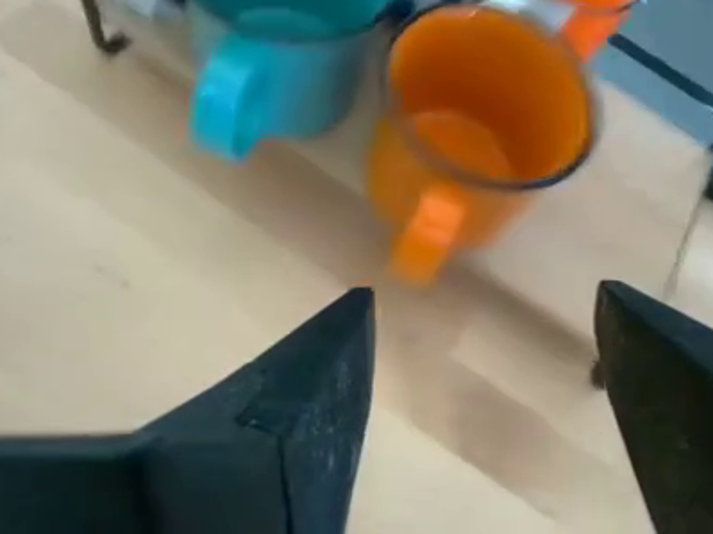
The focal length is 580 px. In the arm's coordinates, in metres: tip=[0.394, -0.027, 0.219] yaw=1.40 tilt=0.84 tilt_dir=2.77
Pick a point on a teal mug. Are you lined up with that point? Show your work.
Teal mug: at (281, 16)
Where the gripper would land if lowered straight down: (354, 433)
Error right in the image ≈ -0.064 m
Error up in the image ≈ 0.211 m
Image right, in the arm's axes = (cos(yaw), sin(yaw)) = (cos(1.40), sin(1.40)) = (0.170, 0.985)
Image up, in the arm's axes = (-sin(yaw), cos(yaw)) = (-0.985, 0.170)
Move = error right × image right + error up × image up = -0.064 × (0.170, 0.985) + 0.211 × (-0.985, 0.170) = (-0.219, -0.027) m
New position = tip + move = (0.394, -0.027) + (-0.219, -0.027) = (0.175, -0.054) m
Distance to move = √((-0.219)² + (-0.027)²) = 0.221 m
Lined up (within 0.02 m)? 0.221 ≥ 0.02, so no
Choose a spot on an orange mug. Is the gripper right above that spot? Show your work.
Orange mug: at (478, 125)
Where the gripper would land if lowered straight down: (354, 433)
Error right in the image ≈ 0.051 m
Error up in the image ≈ 0.158 m
Image right, in the arm's axes = (cos(yaw), sin(yaw)) = (cos(1.40), sin(1.40)) = (0.170, 0.985)
Image up, in the arm's axes = (-sin(yaw), cos(yaw)) = (-0.985, 0.170)
Move = error right × image right + error up × image up = 0.051 × (0.170, 0.985) + 0.158 × (-0.985, 0.170) = (-0.147, 0.077) m
New position = tip + move = (0.394, -0.027) + (-0.147, 0.077) = (0.247, 0.050) m
Distance to move = √((-0.147)² + 0.077²) = 0.166 m
Lined up (within 0.02 m)? 0.166 ≥ 0.02, so no
